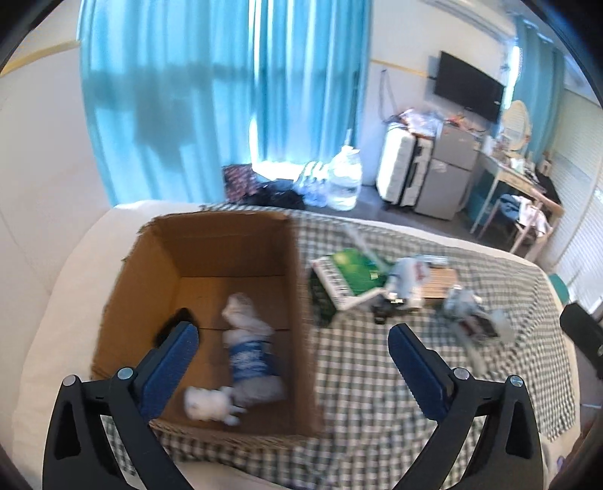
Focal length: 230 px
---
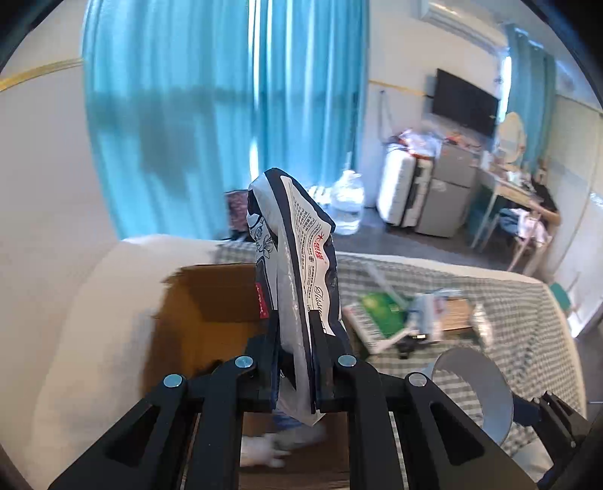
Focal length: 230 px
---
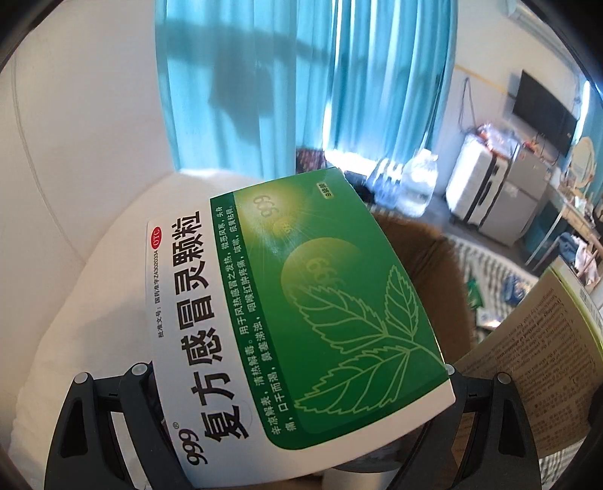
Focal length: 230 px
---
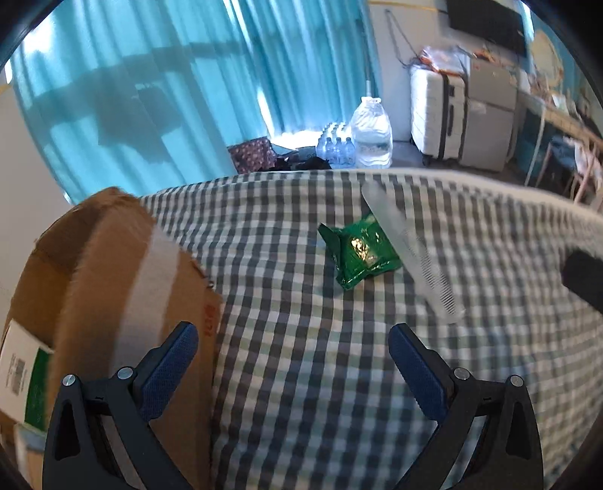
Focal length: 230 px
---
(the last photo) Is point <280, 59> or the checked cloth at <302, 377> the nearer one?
the checked cloth at <302, 377>
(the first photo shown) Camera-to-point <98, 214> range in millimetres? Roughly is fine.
483 mm
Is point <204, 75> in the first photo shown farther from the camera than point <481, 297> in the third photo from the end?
yep
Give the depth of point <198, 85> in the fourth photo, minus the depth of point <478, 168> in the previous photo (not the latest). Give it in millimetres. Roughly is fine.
-252 mm
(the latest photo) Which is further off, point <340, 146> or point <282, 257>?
point <340, 146>
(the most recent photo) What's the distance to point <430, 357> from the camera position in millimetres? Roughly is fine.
73 mm
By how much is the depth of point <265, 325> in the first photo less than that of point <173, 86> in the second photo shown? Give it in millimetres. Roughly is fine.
315 mm
